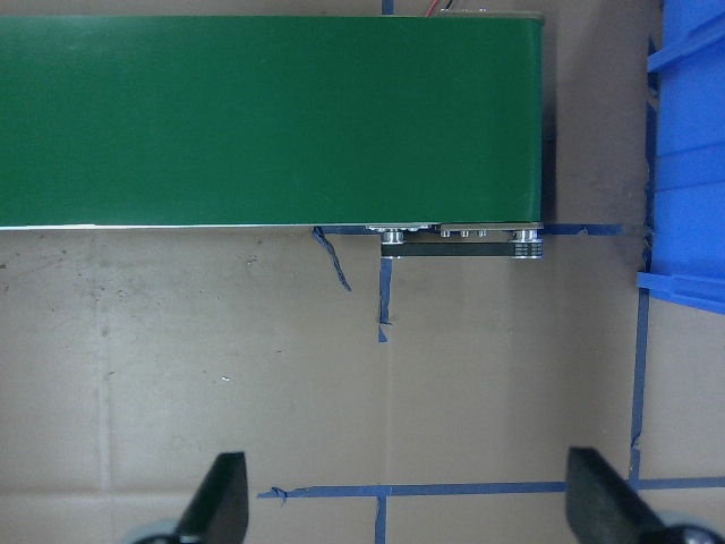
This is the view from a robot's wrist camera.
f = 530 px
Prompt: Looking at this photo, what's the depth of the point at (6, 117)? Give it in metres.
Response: Roughly 0.374 metres.

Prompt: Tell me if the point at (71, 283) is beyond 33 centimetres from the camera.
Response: Yes.

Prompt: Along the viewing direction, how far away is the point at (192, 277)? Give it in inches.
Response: Roughly 18.0 inches.

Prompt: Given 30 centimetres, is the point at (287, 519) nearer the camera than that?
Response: No.

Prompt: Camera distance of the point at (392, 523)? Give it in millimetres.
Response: Roughly 485 millimetres.

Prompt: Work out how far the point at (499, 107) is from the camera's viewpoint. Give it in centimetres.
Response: Roughly 39.2 centimetres.

